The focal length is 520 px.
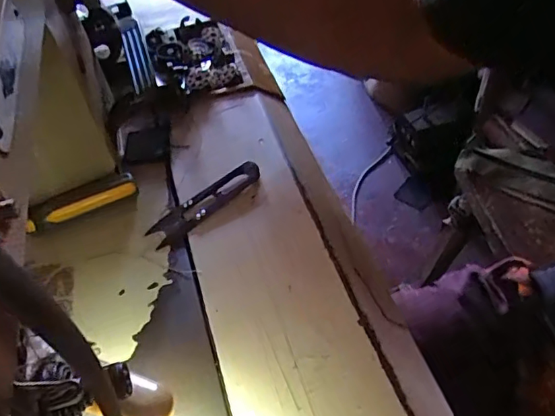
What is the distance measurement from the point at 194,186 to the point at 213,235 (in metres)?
0.051

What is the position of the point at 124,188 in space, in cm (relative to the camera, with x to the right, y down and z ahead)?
(-11.7, -1.5, 39.7)

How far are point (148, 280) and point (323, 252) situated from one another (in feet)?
0.405

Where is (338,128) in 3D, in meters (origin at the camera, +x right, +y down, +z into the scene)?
(0.211, -0.274, 1.790)

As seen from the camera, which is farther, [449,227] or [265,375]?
[449,227]

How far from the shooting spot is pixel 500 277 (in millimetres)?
498

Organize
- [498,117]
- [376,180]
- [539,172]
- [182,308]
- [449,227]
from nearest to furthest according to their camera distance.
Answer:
[182,308], [539,172], [449,227], [498,117], [376,180]

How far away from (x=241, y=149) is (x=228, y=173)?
3.6cm

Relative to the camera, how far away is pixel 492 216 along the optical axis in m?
0.774

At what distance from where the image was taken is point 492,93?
1.068m

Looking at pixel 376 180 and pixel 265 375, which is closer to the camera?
pixel 265 375

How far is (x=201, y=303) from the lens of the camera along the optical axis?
0.341 metres

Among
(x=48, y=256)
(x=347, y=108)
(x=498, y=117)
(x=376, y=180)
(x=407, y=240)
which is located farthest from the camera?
(x=347, y=108)

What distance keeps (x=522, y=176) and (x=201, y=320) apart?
0.656 metres

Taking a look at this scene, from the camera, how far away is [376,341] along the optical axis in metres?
0.314

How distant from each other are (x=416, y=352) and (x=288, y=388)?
8.8cm

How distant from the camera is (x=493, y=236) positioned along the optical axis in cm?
78.9

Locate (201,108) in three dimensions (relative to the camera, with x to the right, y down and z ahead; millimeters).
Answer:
(-71, -93, 482)

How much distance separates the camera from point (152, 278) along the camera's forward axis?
0.358 m

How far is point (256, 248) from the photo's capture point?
36.9 cm

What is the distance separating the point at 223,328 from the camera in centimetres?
32.4

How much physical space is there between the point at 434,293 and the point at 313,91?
1.486m
